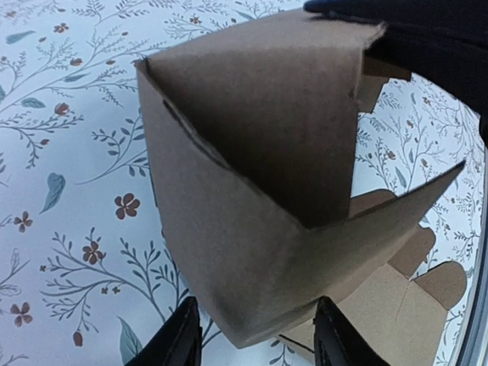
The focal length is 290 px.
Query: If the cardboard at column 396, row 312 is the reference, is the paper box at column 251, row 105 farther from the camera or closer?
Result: Closer.
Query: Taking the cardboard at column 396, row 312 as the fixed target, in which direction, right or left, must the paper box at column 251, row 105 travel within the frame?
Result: Right.
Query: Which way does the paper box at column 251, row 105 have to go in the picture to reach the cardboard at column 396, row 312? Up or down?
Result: Down.
